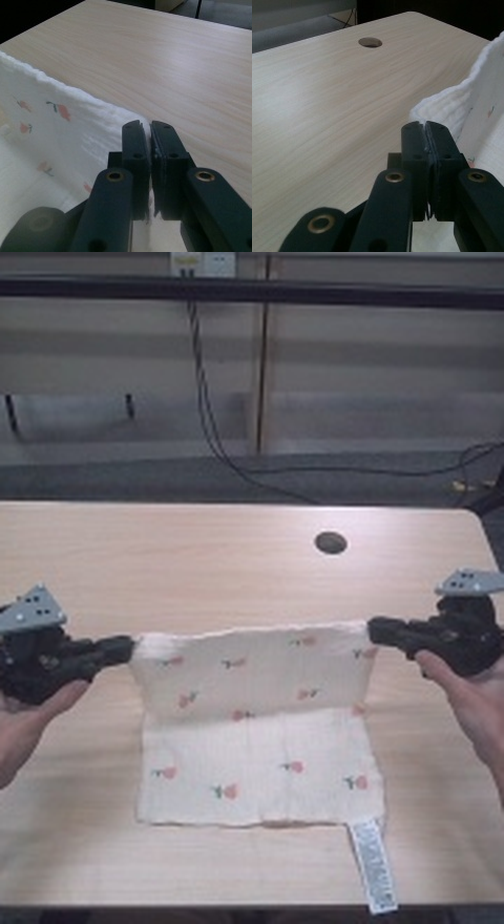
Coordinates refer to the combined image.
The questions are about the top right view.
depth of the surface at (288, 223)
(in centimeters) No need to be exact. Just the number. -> 21
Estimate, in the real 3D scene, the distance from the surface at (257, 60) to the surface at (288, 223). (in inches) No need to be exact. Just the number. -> 12
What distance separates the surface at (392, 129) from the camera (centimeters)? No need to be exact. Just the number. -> 30
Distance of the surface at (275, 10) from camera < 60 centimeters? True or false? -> False
